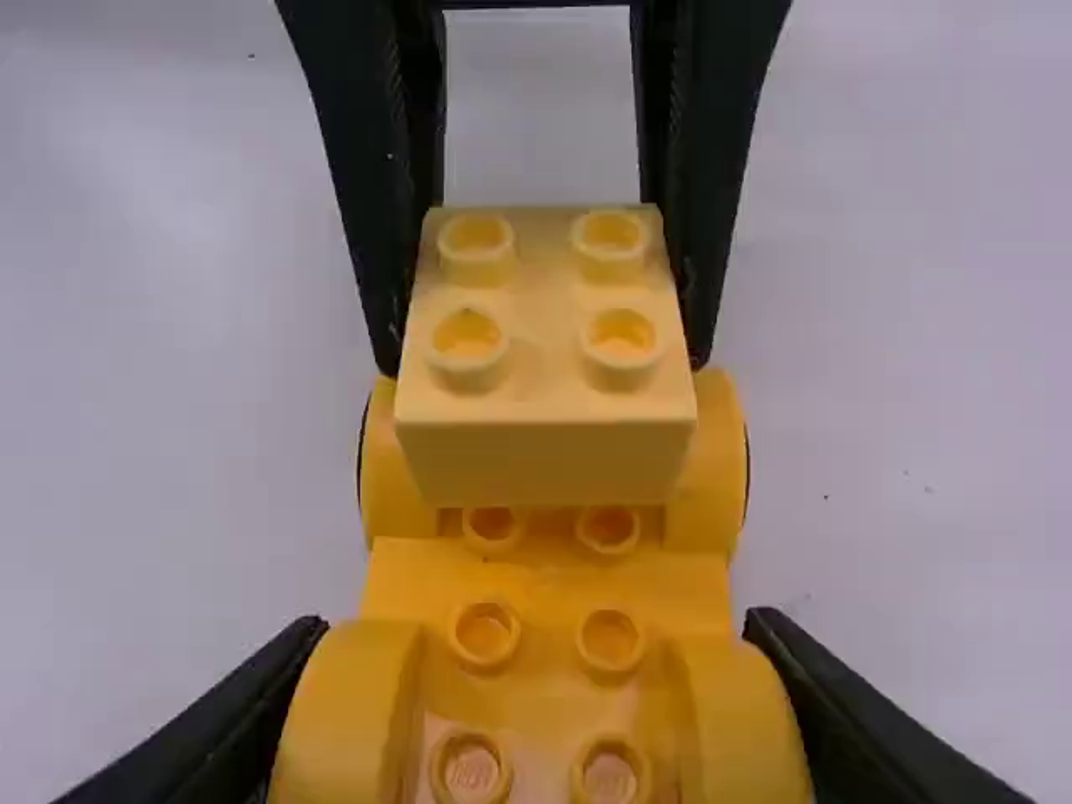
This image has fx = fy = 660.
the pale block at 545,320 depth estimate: 0.077 m
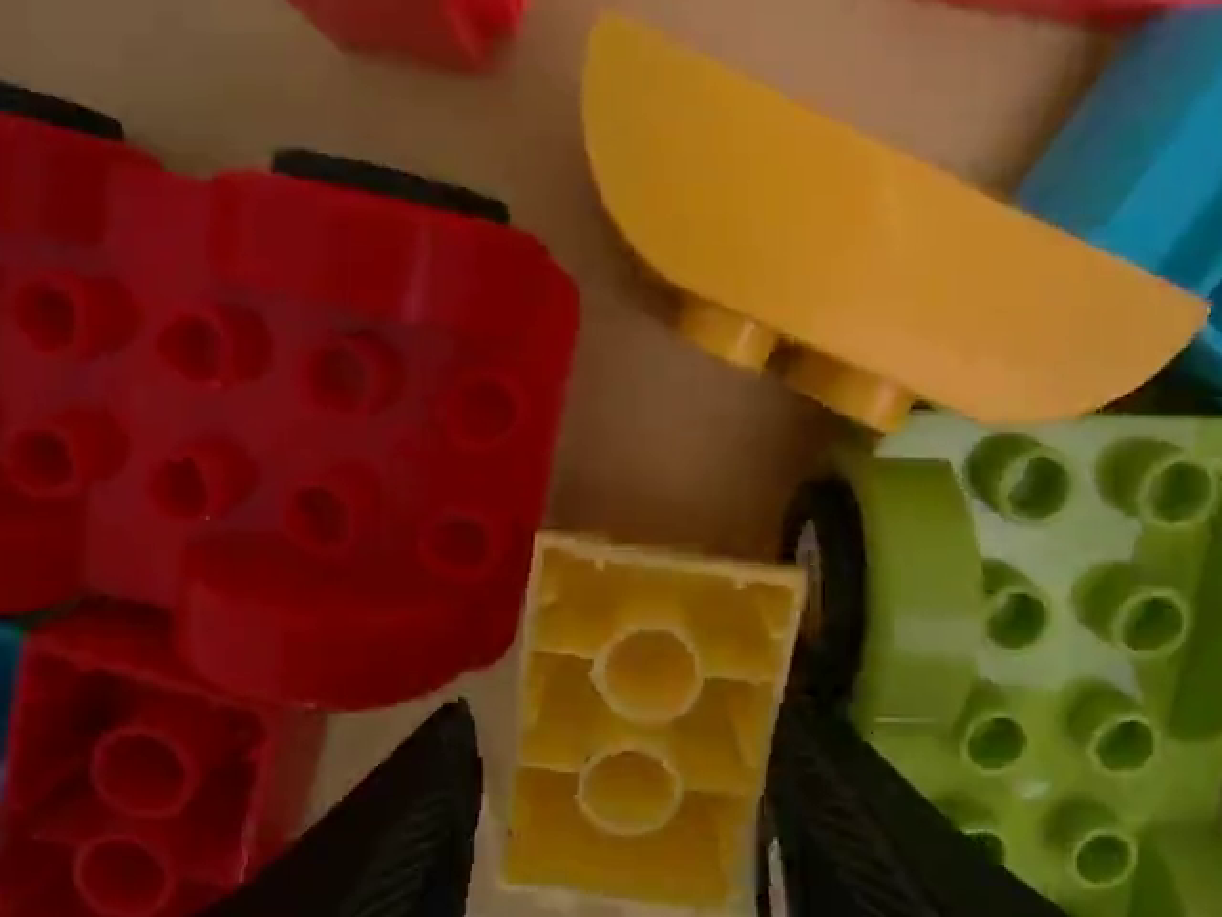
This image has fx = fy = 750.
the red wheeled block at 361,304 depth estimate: 0.077 m
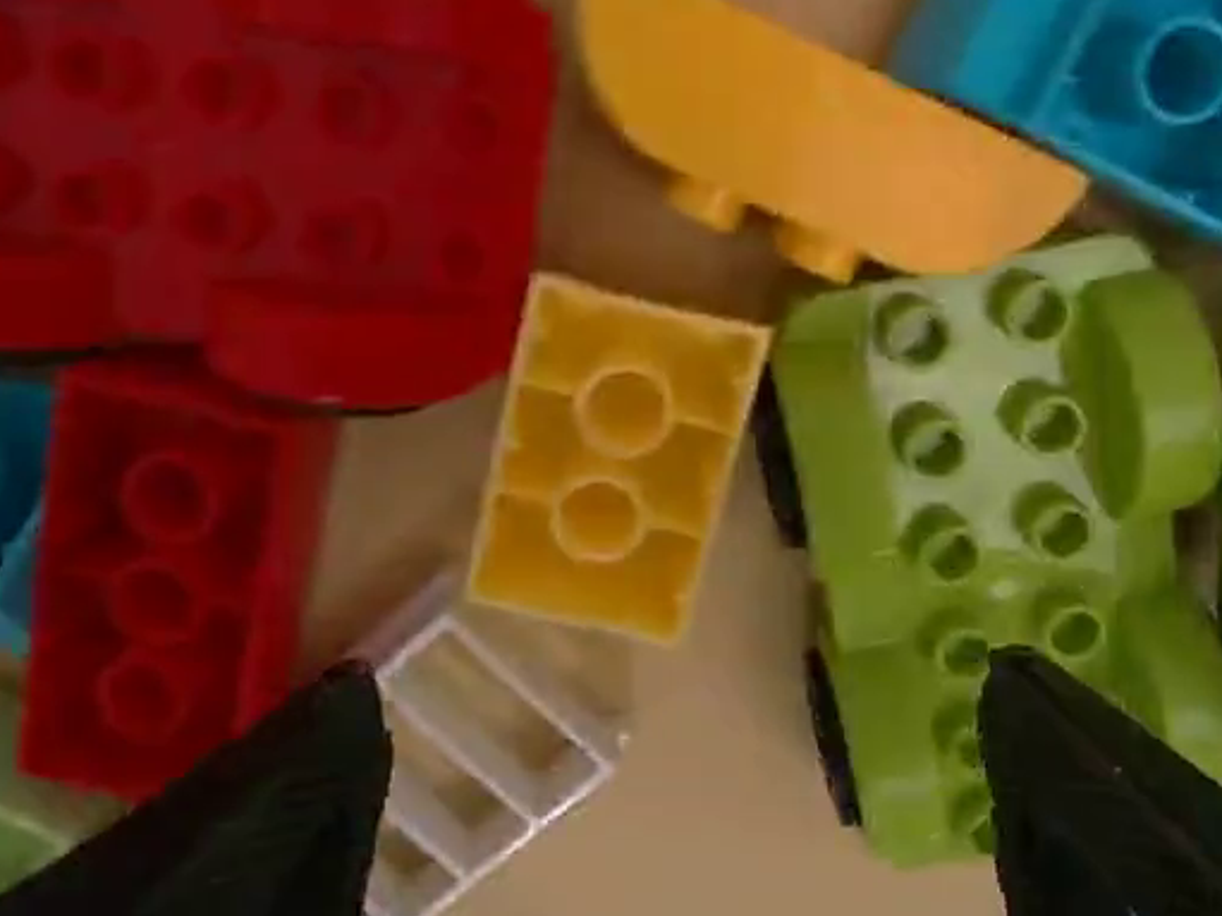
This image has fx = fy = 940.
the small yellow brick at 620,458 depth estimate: 0.127 m
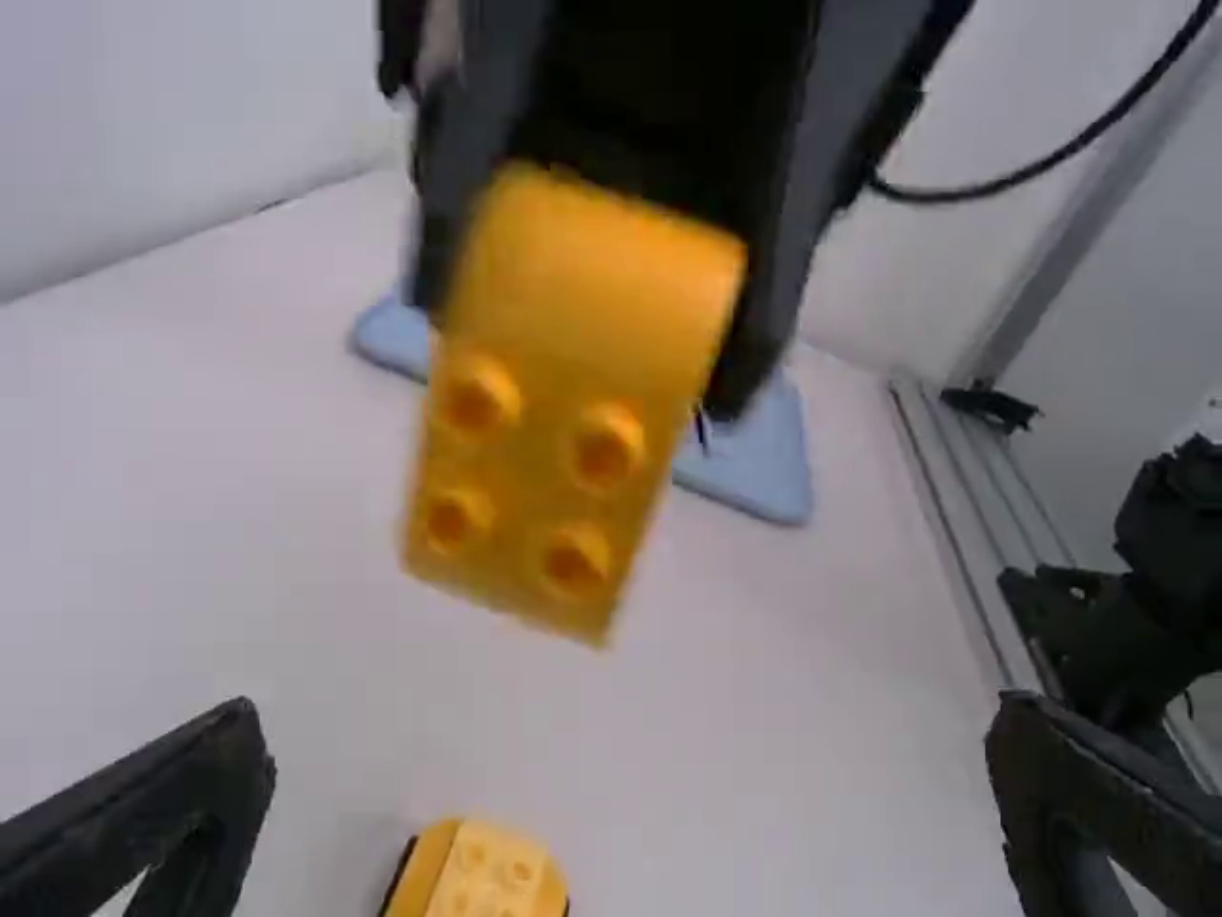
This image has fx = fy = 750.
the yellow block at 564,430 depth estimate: 0.086 m
